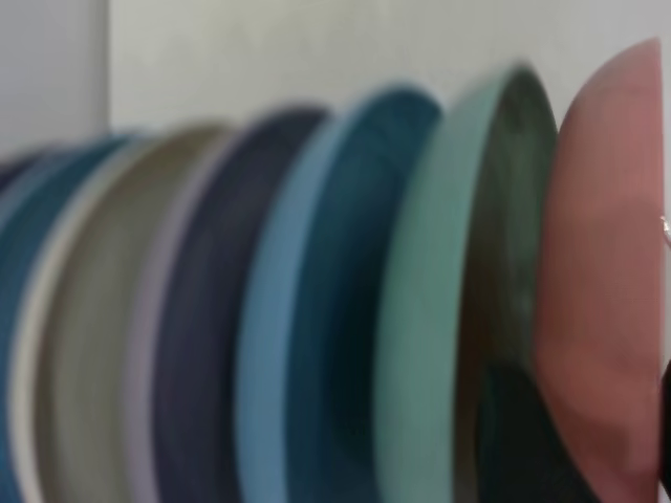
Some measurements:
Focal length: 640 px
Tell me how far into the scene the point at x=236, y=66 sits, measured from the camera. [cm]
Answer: 39.4 centimeters from the camera.
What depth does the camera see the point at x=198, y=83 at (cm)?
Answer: That's 40.6 centimeters.
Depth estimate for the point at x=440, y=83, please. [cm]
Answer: 34.5 centimeters, roughly.
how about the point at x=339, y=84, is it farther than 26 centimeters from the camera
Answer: Yep
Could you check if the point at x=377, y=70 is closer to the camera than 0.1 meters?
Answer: Nope
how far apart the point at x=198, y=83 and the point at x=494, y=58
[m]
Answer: It's about 0.184 meters.
